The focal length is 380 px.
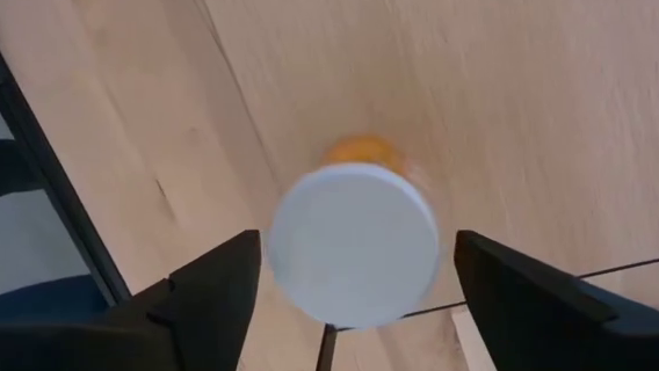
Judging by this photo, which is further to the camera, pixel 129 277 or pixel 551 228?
pixel 129 277

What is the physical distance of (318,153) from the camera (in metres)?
0.163

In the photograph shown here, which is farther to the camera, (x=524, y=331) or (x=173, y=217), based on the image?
(x=173, y=217)

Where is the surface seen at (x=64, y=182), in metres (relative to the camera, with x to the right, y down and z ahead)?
(-0.165, -0.002, 0.232)

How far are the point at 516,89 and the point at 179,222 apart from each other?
0.637ft

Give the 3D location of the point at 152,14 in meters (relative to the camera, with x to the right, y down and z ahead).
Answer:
(-0.092, -0.089, 0.194)

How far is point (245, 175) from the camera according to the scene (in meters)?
0.215

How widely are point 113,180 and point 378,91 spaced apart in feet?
0.566

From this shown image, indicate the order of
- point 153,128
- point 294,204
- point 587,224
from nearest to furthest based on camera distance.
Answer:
point 294,204, point 587,224, point 153,128

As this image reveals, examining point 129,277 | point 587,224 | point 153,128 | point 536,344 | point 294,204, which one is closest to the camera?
point 536,344

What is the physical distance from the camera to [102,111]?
21.5cm

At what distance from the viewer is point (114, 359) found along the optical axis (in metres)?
0.045

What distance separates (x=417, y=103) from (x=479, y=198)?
0.048 m

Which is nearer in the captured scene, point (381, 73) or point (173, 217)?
point (381, 73)

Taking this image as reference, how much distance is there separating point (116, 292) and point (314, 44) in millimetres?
215

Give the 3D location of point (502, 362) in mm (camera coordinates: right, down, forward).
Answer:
(39, 40, 85)

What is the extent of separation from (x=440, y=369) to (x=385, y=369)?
3.4 cm

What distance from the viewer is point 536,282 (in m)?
0.074

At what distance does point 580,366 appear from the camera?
0.063 meters

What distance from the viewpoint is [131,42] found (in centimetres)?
20.0

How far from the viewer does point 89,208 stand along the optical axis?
236 mm

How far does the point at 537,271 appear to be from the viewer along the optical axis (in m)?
0.079

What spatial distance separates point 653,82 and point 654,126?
17 mm
